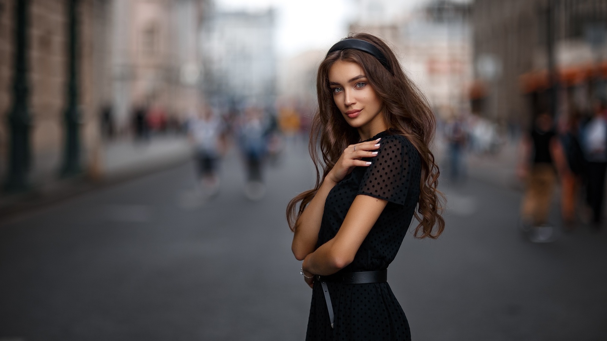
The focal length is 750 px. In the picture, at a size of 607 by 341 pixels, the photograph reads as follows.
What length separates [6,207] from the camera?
11930 millimetres

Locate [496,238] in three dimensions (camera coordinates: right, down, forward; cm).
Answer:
(254, 90, 998)

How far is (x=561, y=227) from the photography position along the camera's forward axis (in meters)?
11.0

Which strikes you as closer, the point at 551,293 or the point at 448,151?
the point at 551,293

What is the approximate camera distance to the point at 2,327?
216 inches

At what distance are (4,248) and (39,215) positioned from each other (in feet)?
10.8

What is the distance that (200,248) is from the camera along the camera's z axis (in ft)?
29.8

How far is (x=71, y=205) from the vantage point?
13.6 meters

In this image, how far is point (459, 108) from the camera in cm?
2506

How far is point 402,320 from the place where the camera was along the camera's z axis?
249 centimetres

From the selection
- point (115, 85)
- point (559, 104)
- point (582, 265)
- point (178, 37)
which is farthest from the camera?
point (178, 37)

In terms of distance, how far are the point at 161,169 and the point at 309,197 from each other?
68.9 feet

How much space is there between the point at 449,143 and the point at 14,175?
434 inches

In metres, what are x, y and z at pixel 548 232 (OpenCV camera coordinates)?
(3.24, 0.81, 9.98)

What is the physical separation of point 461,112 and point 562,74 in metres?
18.4

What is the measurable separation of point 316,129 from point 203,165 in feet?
44.1

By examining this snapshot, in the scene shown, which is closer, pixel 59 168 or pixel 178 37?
pixel 59 168

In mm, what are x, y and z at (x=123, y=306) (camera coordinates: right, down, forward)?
(-1463, 1105, 6133)

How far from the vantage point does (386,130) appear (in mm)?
2414

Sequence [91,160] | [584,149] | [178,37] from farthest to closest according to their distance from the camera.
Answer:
[178,37]
[91,160]
[584,149]

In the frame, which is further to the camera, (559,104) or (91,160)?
(559,104)

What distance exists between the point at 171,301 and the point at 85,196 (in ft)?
30.9

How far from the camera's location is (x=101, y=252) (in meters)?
8.80
